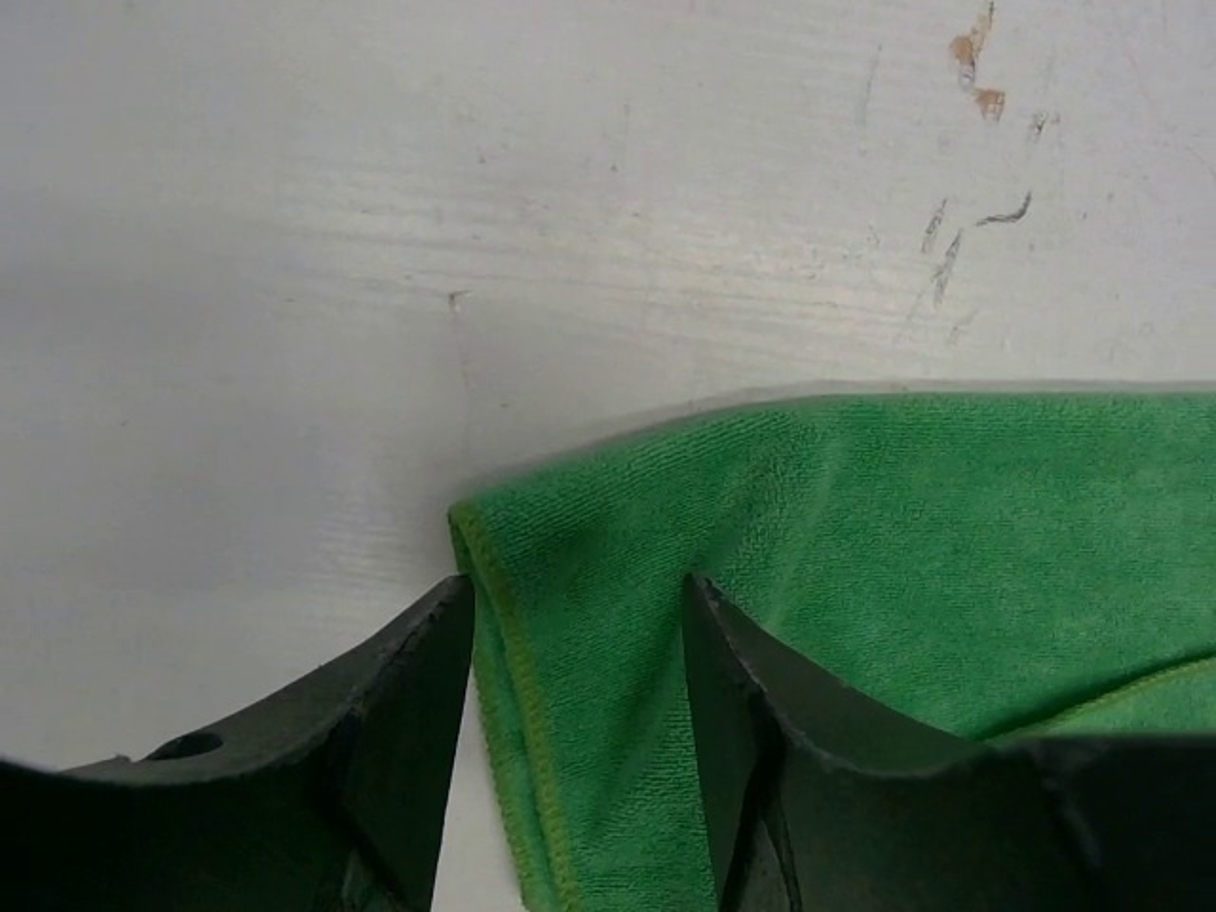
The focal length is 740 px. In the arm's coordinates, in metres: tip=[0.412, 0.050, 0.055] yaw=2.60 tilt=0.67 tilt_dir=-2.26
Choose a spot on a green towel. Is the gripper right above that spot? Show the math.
Green towel: at (994, 561)
Spot straight below the gripper: (569, 536)
Gap right in the picture ~ 0.117 m
Gap up in the picture ~ -0.012 m
Picture right, in the arm's axes = (cos(yaw), sin(yaw)) = (cos(2.60), sin(2.60)) = (-0.857, 0.516)
Picture up, in the arm's axes = (-sin(yaw), cos(yaw)) = (-0.516, -0.857)
Move = gap right * picture right + gap up * picture up = 0.117 * (-0.857, 0.516) + (-0.012) * (-0.516, -0.857) = (-0.094, 0.071) m
Goal = tip + move = (0.412, 0.050) + (-0.094, 0.071) = (0.318, 0.121) m
Length of the move = sqrt((-0.094)**2 + 0.071**2) = 0.118 m
Lined up (within 0.02 m)? 0.118 >= 0.02, so no
